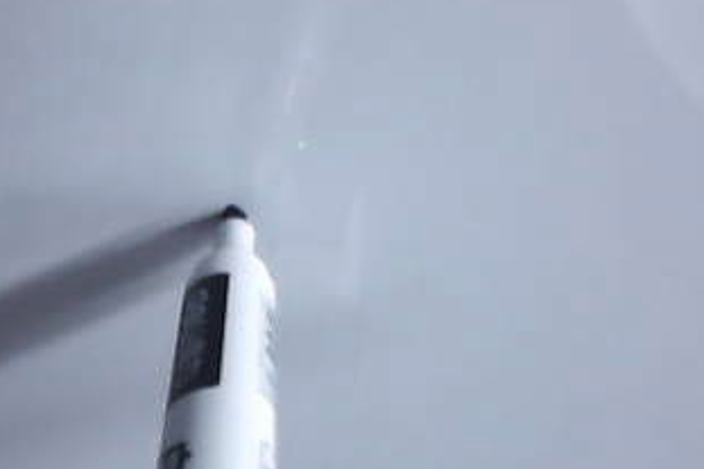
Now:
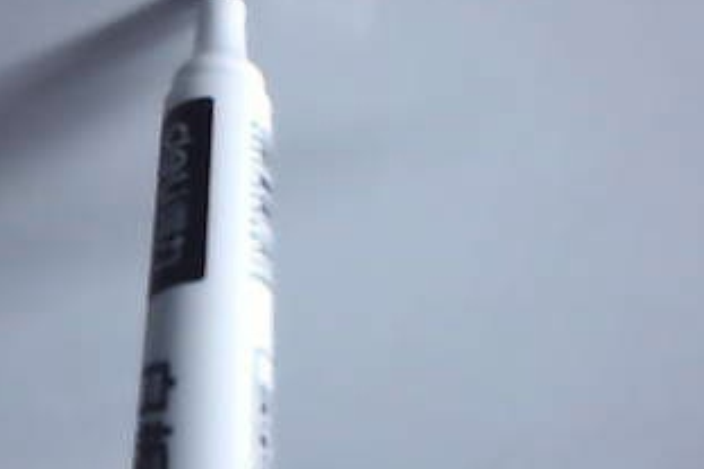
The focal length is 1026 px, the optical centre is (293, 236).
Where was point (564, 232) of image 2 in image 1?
out of view
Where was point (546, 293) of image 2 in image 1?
out of view
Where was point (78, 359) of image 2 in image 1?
out of view
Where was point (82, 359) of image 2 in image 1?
out of view
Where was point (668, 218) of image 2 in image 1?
out of view
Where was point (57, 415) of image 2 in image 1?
out of view
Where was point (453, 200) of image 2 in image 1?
out of view
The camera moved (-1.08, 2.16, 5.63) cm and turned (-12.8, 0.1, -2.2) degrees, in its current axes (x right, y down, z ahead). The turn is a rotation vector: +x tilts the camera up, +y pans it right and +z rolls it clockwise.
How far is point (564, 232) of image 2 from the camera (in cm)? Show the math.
Same point in image 1: out of view, so can't triangulate
Estimated depth ≈ 18.6 cm
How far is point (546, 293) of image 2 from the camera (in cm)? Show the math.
Same point in image 1: out of view, so can't triangulate
Estimated depth ≈ 19.9 cm
